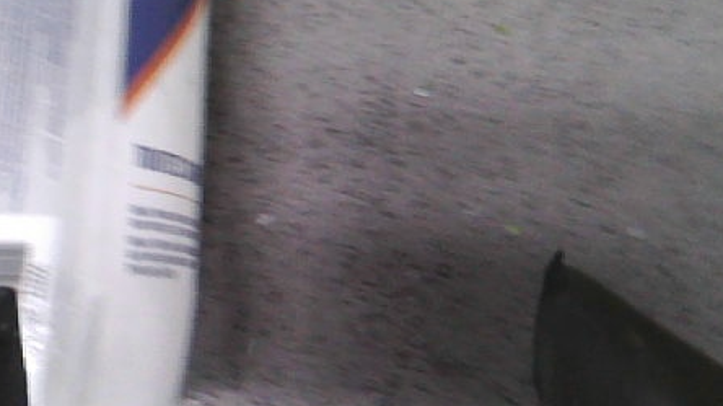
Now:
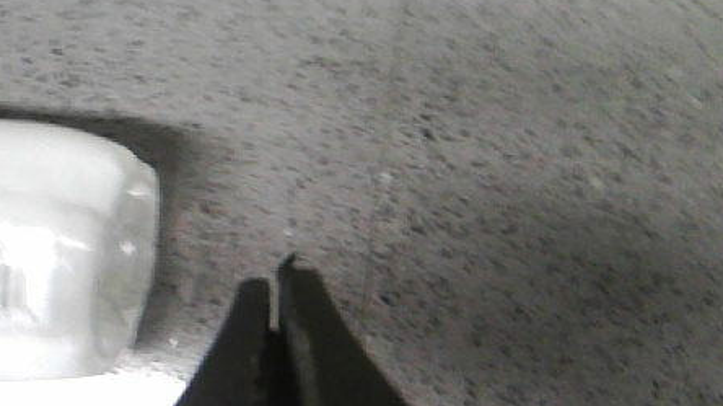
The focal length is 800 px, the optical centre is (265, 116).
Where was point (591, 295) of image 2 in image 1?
[331, 271]
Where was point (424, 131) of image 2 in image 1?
hidden
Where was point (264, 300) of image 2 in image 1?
on the gripper
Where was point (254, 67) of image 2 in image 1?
hidden
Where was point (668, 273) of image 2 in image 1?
[398, 244]
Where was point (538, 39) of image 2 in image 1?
[279, 43]
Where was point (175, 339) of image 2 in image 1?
out of view
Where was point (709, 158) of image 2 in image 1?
[430, 139]
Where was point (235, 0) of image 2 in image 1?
hidden
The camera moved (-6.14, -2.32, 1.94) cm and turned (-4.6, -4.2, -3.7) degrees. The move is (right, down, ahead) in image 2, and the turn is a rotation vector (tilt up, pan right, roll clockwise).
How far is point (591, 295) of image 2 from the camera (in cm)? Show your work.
In image 1: (331, 271)
Lens distortion: small
With the camera's turn undone = (331, 271) rotated by (4.6, 4.2, 3.7) degrees = (381, 212)
Shift in x = 381 - 591 = -210 px
Pixels from centre = 381 - 265 = 116 px
Depth = (focal length * move right - pixels from centre * move ahead) / shift = (800 * (-6.14) - 116 * 1.94) / (-210) = (-4912 - 225.04) / (-210) = -5137.04 / (-210) = 24.5 cm
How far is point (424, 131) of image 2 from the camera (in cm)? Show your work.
In image 1: hidden, so can't triangulate
Estimated depth: about 26.3 cm
